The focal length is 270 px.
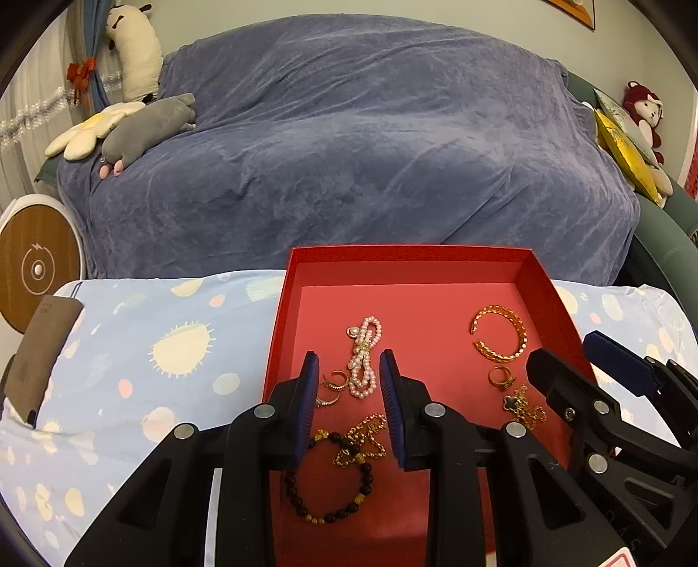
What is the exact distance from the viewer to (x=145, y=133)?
0.619 meters

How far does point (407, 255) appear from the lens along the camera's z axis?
23.9 cm

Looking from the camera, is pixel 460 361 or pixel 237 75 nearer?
pixel 460 361

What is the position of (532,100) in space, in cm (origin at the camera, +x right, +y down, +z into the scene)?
(77.4, -81.6, 72.6)

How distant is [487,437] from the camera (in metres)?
0.068

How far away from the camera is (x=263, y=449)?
6.4 centimetres

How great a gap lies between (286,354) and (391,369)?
11.7 centimetres

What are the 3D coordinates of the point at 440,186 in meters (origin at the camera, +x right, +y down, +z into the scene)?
(0.218, -0.257, 0.593)

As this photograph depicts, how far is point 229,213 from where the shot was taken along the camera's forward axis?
64.8 centimetres

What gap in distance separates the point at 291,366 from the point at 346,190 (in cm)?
50.5

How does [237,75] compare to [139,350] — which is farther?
[237,75]

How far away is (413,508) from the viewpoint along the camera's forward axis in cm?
13.4

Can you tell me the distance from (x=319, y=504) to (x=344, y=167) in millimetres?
623

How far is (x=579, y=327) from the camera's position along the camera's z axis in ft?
0.743

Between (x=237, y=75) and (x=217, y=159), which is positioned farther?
(x=237, y=75)

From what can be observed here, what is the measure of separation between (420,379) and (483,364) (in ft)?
0.192

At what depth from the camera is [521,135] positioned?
0.686m
